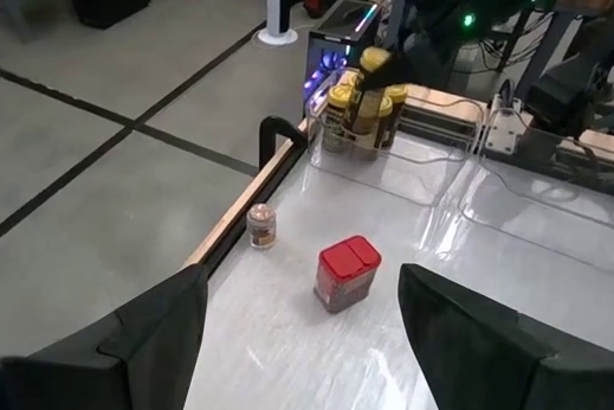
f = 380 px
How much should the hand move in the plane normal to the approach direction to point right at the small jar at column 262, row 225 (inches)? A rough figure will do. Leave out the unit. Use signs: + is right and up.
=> (-1, -5)
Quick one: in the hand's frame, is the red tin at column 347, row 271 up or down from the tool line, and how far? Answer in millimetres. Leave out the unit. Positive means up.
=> -151
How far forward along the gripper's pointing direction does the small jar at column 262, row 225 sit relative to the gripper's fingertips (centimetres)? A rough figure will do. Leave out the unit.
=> 39
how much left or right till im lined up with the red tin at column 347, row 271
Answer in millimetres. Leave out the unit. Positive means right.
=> +74
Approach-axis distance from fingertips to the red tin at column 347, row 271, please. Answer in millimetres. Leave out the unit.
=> 290
